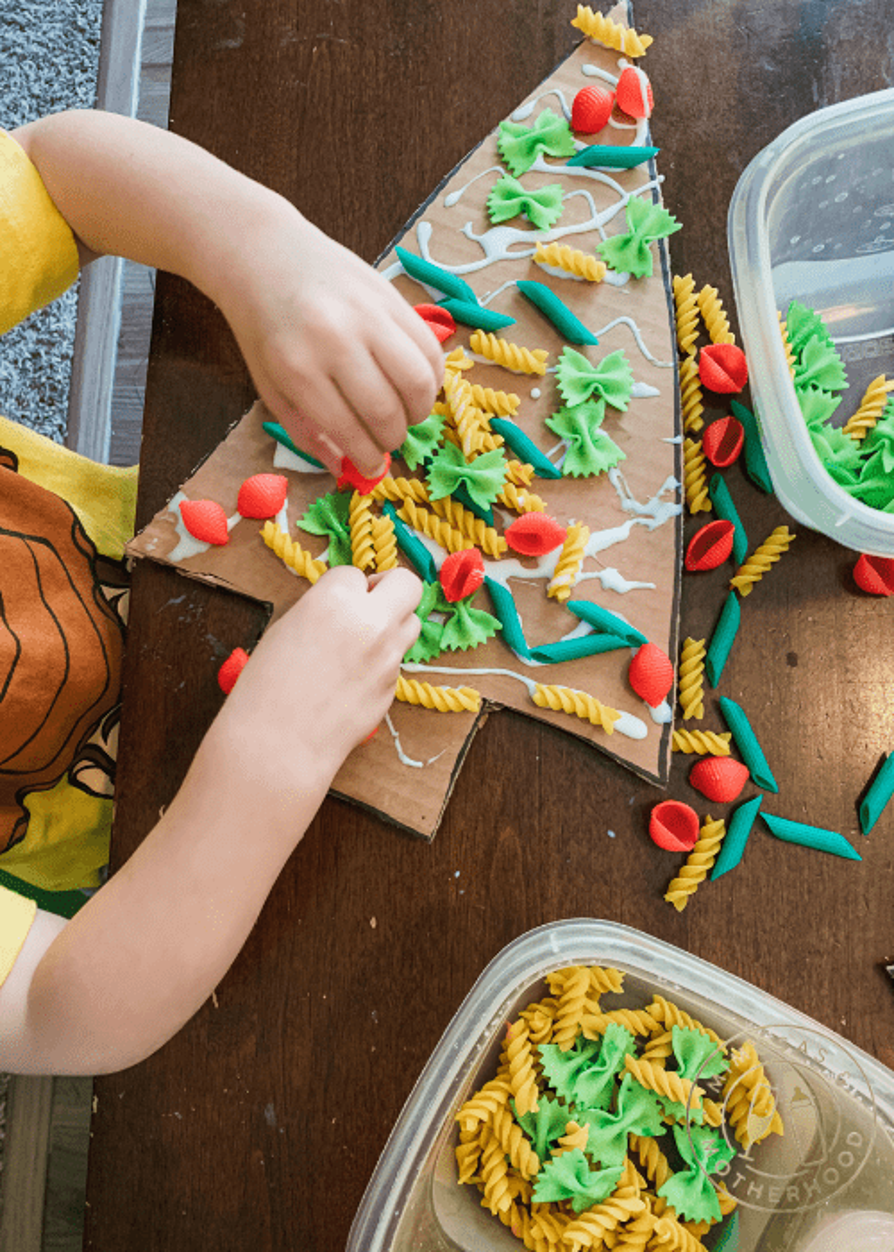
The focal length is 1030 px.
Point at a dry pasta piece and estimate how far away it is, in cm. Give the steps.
Location: (521, 1068)
Edge pixels: (515, 1022), (526, 1111)
Apparent size = √((526 - 515)² + (1111 - 1022)²) = 90 px
Actual size ≈ 3.8 cm
Distance from the camera = focal length · actual size / apparent size = 1030 · 3.8 / 90 = 43.5 cm
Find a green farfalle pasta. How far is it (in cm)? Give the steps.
Location: (574, 1181)
Edge pixels: (535, 1183), (617, 1181)
Apparent size = √((617 - 535)² + (1183 - 1181)²) = 82 px
Actual size ≈ 3.4 cm
Distance from the camera = focal length · actual size / apparent size = 1030 · 3.4 / 82 = 42.7 cm
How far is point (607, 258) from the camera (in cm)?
49.6
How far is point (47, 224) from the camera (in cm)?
44.1
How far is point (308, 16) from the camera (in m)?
0.52
